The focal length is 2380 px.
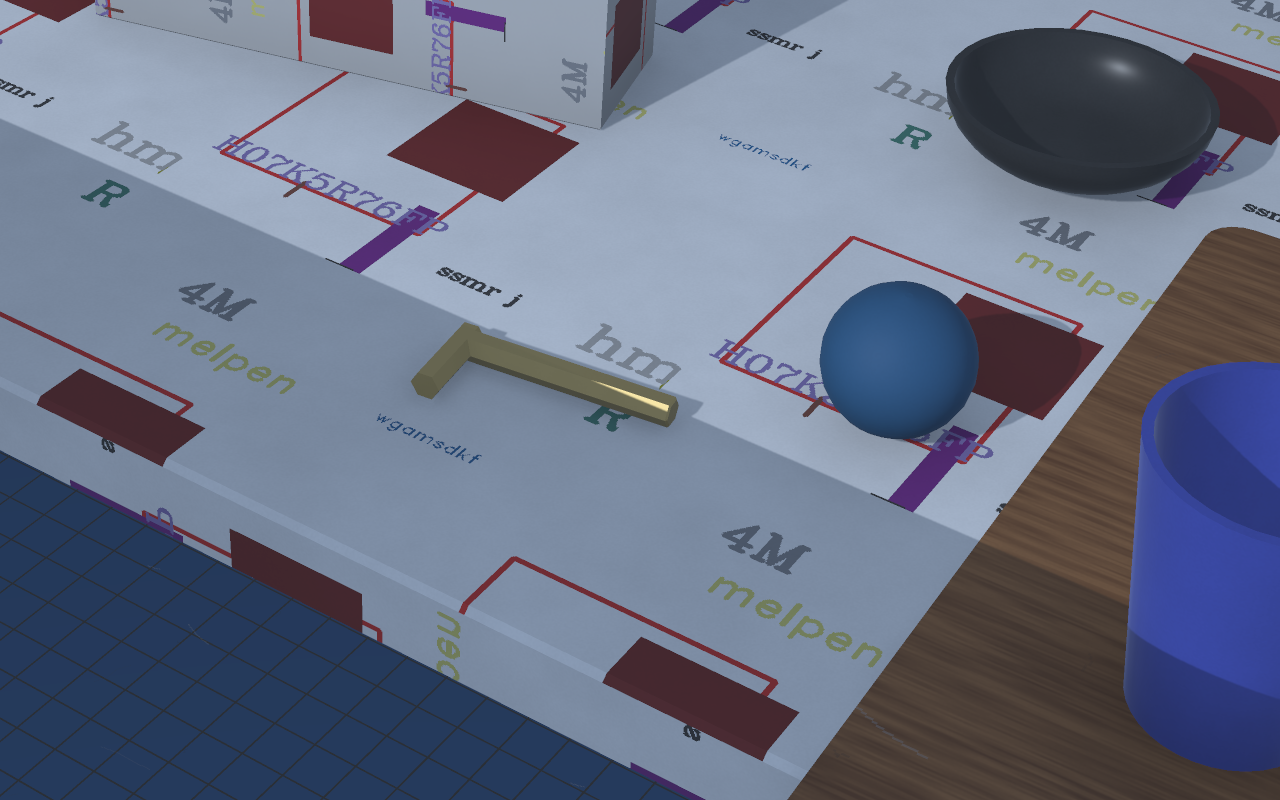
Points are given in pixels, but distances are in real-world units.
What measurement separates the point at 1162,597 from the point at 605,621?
14.6 centimetres

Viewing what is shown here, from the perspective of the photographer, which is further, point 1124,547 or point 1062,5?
point 1062,5

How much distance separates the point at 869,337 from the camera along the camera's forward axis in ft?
2.190

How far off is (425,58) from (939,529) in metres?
0.276

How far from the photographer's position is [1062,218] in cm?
79.5

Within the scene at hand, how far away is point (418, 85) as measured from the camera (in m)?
0.835

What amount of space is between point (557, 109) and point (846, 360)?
0.196 meters

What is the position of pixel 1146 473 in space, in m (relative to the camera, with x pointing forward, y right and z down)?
(0.564, 0.120, 0.017)

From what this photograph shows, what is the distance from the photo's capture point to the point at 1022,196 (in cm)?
80.4

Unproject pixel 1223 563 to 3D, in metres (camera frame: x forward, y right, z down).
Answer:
(0.549, 0.135, 0.038)

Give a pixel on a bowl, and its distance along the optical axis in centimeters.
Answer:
[1080, 109], 84.4 centimeters

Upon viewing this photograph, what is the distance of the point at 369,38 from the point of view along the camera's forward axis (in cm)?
83.1

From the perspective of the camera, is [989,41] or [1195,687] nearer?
[1195,687]

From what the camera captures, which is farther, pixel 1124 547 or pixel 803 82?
pixel 803 82

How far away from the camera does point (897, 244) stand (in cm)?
77.7

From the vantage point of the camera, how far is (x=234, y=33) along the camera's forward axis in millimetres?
848

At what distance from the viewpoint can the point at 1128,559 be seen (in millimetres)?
658

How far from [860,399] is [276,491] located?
0.544 ft
